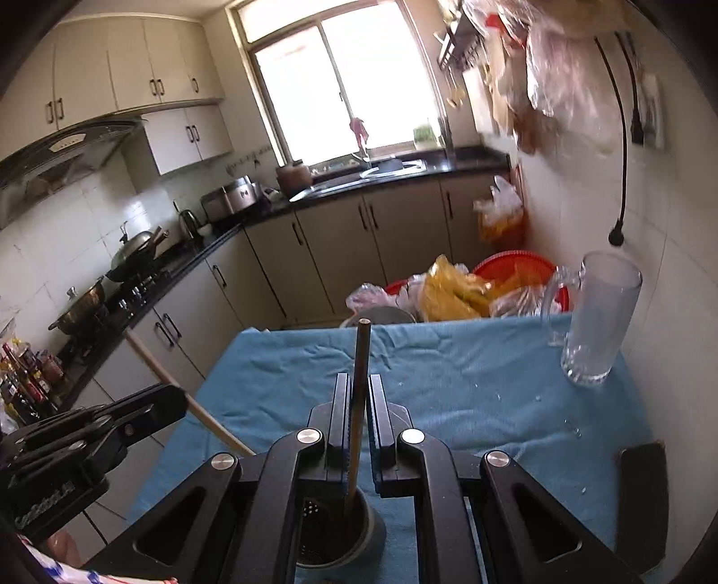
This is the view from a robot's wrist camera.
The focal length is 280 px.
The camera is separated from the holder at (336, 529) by 0.16 metres.
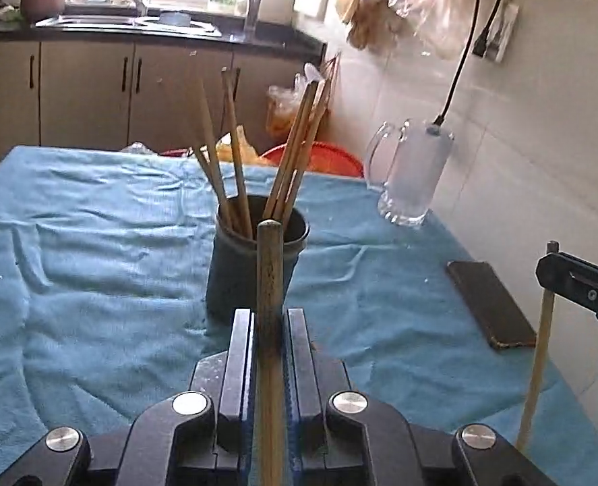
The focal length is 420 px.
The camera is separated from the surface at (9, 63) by 1.15 metres.
